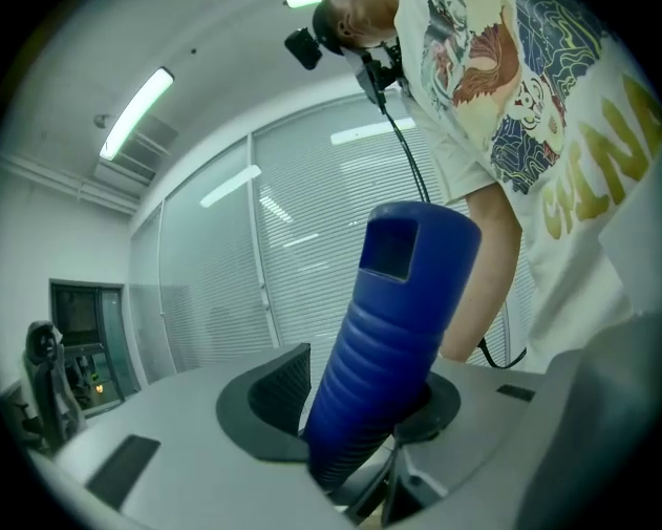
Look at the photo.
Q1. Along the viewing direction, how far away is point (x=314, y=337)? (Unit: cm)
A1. 81.1

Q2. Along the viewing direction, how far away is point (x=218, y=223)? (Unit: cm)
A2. 101.5

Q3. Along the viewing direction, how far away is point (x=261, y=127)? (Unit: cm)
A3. 105.3

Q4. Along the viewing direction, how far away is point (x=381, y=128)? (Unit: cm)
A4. 83.7

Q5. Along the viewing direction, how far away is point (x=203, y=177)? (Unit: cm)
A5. 113.5

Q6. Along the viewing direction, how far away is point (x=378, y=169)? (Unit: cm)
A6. 81.7

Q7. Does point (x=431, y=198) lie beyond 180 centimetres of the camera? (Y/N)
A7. N

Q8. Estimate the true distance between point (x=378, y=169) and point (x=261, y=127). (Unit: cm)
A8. 110.0

